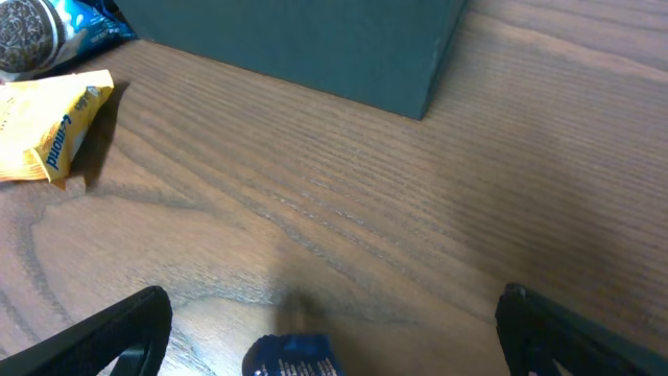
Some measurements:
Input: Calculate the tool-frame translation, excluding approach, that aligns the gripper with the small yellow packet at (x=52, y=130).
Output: left: 139 mm, then up: 27 mm
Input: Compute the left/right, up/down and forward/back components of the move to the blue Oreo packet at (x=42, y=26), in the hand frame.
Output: left: 171 mm, then up: 75 mm, then forward: 146 mm
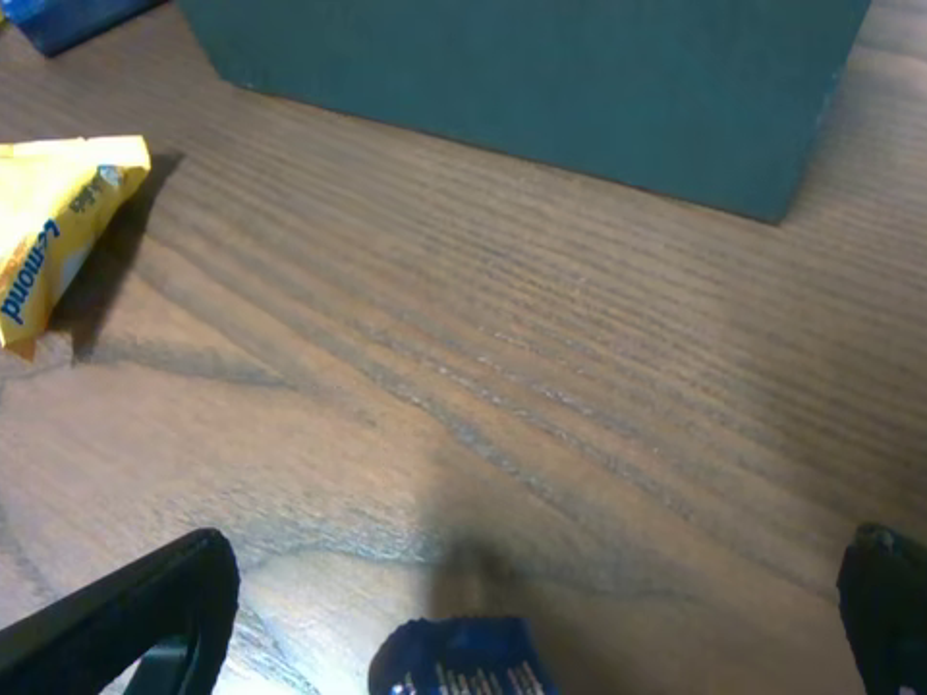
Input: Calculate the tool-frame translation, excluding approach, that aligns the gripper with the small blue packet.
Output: left: 11 mm, then down: 33 mm
